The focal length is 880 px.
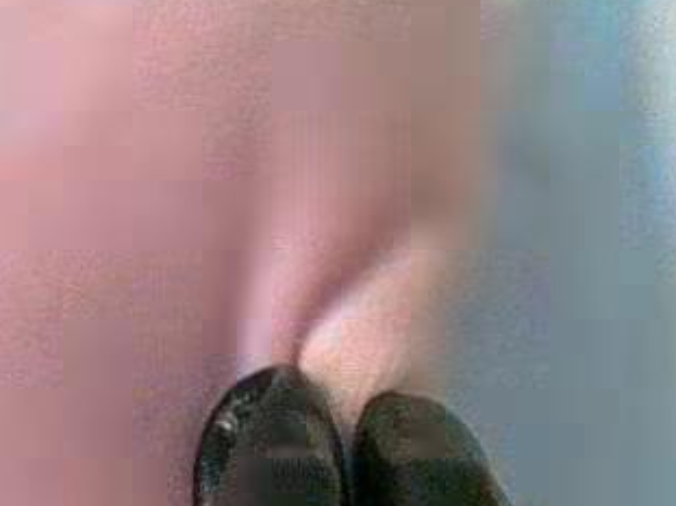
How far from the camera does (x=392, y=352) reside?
0.10 meters

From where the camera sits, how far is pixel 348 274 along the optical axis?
111 mm

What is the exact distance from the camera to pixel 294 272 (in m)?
0.11

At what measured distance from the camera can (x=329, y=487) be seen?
0.234 ft

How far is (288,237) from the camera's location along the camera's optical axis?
112 mm

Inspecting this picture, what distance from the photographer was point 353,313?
4.15 inches

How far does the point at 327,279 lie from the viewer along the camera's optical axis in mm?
110

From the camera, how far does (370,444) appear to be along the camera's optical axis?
0.08 metres

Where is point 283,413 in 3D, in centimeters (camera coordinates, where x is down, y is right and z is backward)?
(1.5, -0.5, -8.4)

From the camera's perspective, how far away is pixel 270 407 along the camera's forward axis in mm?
86

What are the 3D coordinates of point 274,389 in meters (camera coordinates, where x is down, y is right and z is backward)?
(0.014, -0.007, -0.090)
